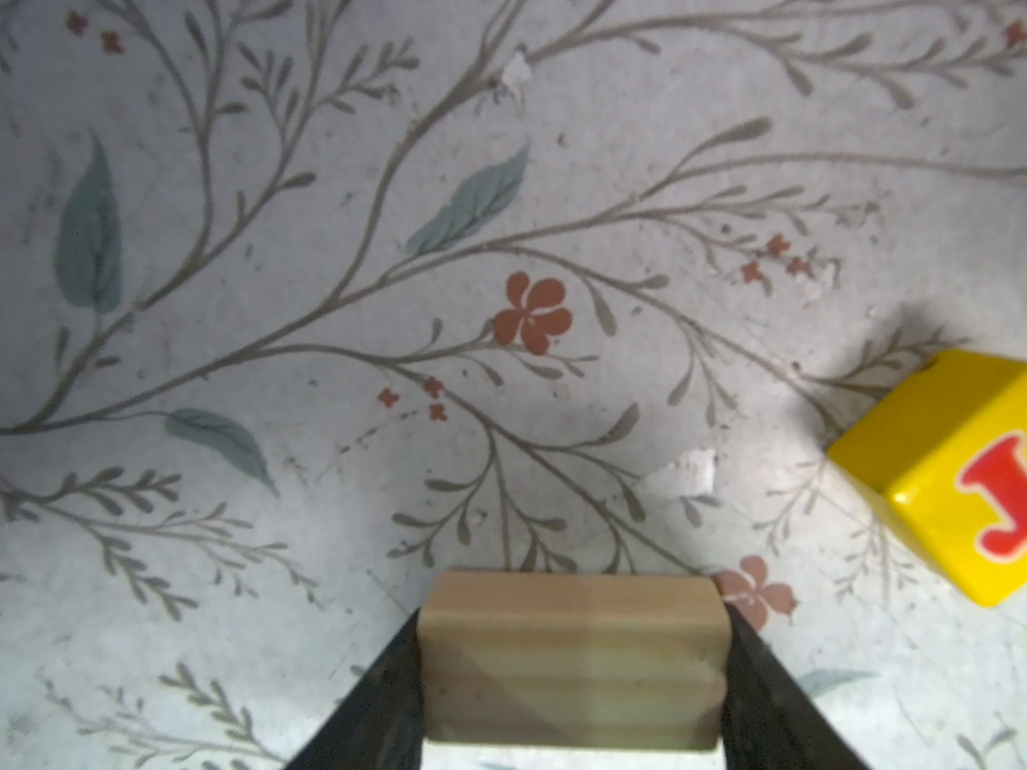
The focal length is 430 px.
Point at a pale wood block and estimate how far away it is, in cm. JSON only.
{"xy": [556, 659], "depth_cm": 8.2}
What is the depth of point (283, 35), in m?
0.078
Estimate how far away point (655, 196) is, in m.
0.081
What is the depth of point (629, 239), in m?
0.082
